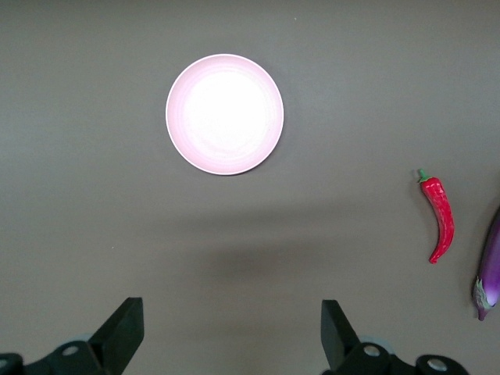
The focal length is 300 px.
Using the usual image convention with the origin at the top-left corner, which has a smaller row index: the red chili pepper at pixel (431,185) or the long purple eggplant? The red chili pepper
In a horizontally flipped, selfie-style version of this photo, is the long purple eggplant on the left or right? Left
